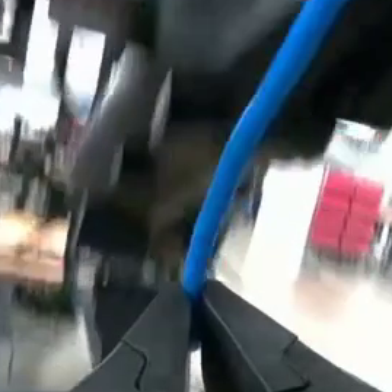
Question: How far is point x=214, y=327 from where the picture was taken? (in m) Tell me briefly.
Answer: The depth of point x=214, y=327 is 0.086 m.

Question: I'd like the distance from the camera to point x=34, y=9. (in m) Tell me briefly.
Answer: The distance between the lens and point x=34, y=9 is 0.103 m.

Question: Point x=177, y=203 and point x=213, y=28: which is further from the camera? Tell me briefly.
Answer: Between point x=213, y=28 and point x=177, y=203, the one that lies farther from the camera is point x=177, y=203.

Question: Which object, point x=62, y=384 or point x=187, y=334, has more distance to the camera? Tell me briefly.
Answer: Between point x=62, y=384 and point x=187, y=334, the more distant from the lens is point x=62, y=384.

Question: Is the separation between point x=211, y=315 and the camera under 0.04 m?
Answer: nope

